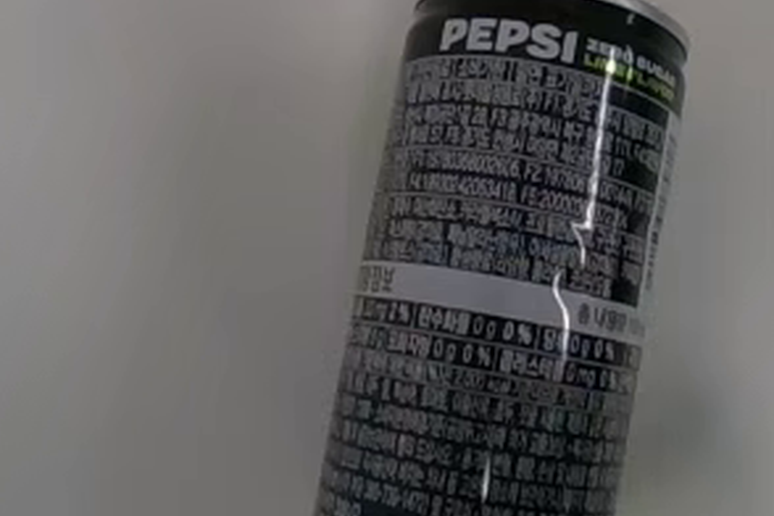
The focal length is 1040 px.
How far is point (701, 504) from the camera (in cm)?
20.4
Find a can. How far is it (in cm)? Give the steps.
Pixel: (498, 322)
Opposite edges: (361, 270), (646, 322)
Size in the image = √((646 - 361)² + (322 - 270)²) = 290 px
Real size ≈ 5.0 cm
Distance from the camera = focal length · real size / size in the image = 1040 · 5.0 / 290 = 17.9 cm
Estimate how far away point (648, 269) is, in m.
0.182
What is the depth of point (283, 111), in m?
0.215
